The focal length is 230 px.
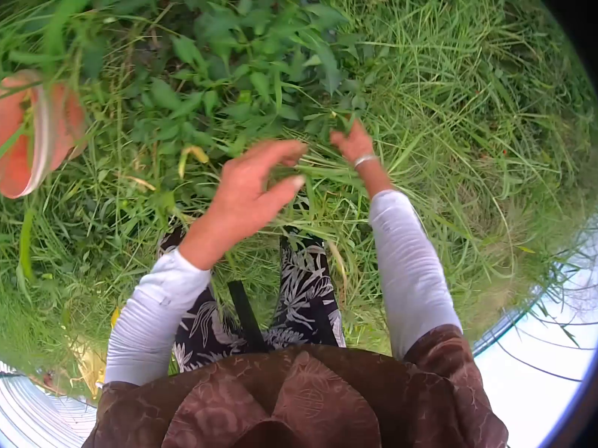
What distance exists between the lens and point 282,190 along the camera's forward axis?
0.752 ft

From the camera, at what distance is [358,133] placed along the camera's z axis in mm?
411

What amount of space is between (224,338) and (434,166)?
0.692m

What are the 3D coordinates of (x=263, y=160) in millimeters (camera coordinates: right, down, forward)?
(-34, -62, 217)

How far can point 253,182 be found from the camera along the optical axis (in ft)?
0.706

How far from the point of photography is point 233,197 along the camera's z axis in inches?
8.43

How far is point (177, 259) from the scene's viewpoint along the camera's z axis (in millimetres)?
224

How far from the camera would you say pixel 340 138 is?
16.35 inches

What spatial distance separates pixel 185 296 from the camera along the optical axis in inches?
8.91

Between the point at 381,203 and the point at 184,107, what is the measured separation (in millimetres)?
327

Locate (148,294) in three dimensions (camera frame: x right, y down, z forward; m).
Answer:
(-0.172, 0.084, 0.215)

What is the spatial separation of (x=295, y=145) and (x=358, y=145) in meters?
0.217

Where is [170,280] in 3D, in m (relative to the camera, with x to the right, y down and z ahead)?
(-0.137, 0.062, 0.215)

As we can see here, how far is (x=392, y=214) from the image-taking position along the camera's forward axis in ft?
1.050

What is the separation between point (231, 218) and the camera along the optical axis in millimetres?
218
